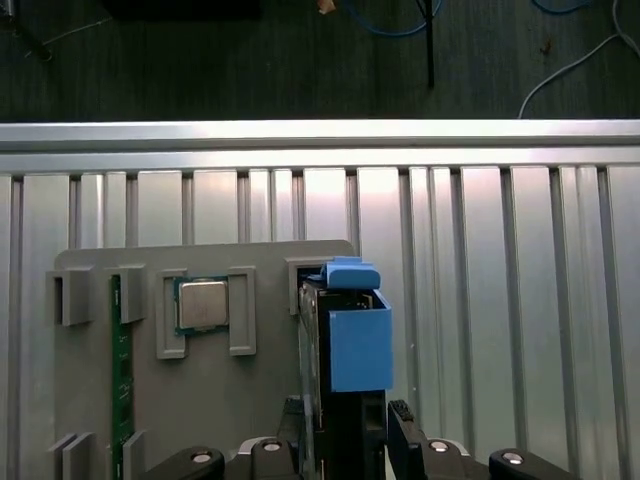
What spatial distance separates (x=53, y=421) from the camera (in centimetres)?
26.4

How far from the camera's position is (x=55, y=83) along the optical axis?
1.076 metres

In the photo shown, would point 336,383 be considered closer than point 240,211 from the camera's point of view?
Yes

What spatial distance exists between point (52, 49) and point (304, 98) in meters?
0.708

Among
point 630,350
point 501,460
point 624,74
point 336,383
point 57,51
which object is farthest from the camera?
point 624,74

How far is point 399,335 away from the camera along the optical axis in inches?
11.29

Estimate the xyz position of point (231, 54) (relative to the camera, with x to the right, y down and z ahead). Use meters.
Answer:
(-0.251, -0.536, 1.108)

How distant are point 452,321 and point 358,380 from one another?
18.6 cm

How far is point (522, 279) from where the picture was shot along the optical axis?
296 mm

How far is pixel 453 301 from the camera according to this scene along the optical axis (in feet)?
0.953

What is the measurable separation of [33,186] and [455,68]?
1175 millimetres

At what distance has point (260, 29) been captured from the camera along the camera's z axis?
111.9 cm

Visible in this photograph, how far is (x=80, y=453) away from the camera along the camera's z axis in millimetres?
244

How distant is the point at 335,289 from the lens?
0.417 ft

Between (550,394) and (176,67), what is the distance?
115.9cm

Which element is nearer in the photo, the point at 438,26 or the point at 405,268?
the point at 405,268

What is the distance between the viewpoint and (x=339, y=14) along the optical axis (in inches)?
44.89

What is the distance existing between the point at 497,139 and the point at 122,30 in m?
1.169

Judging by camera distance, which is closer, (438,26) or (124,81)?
(124,81)

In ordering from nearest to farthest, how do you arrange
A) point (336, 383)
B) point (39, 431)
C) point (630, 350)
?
point (336, 383)
point (39, 431)
point (630, 350)

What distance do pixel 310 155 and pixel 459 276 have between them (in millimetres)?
142

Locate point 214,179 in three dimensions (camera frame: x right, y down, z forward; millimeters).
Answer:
(-76, -47, 282)

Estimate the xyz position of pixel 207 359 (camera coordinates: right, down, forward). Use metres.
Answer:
(-0.077, 0.078, 0.268)
